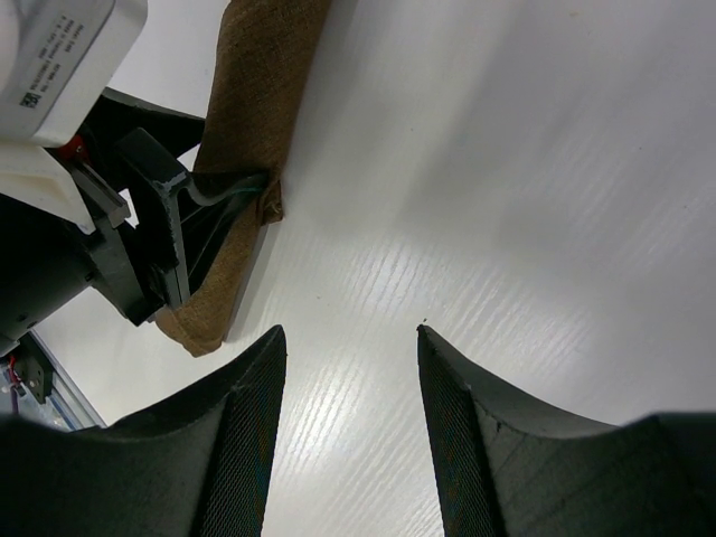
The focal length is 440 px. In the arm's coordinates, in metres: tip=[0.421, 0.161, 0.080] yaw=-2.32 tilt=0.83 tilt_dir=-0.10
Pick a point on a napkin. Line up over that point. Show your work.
Napkin: pixel (270, 91)
Going straight down, the gripper lands at: (434, 282)
Gap right in the image ≈ -0.077 m
Gap up in the image ≈ 0.090 m
Image right, in the arm's axes = (cos(yaw), sin(yaw)) = (cos(-2.32), sin(-2.32)) = (-0.681, -0.732)
Image up, in the arm's axes = (-sin(yaw), cos(yaw)) = (0.732, -0.681)
Move = gap right × image right + gap up × image up = -0.077 × (-0.681, -0.732) + 0.090 × (0.732, -0.681) = (0.118, -0.005) m
Goal = tip + move = (0.421, 0.161) + (0.118, -0.005) = (0.539, 0.156) m
Distance to move = √(0.118² + (-0.005)²) = 0.118 m
Lined up before moving (within 0.02 m)? 0.118 ≥ 0.02, so no
